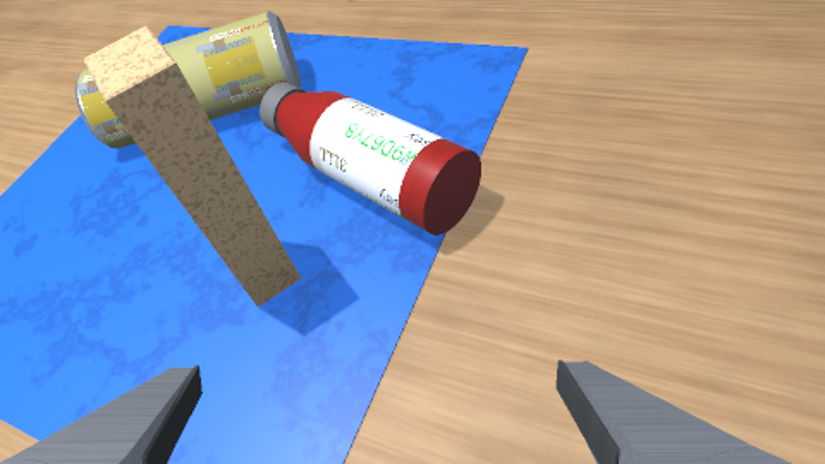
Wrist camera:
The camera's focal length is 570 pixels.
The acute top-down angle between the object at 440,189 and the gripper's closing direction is 44°.
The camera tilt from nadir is 39°.
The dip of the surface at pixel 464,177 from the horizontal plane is 90°.
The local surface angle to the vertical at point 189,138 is 0°.
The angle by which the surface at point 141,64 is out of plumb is 90°.
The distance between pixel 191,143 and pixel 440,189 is 4 in.
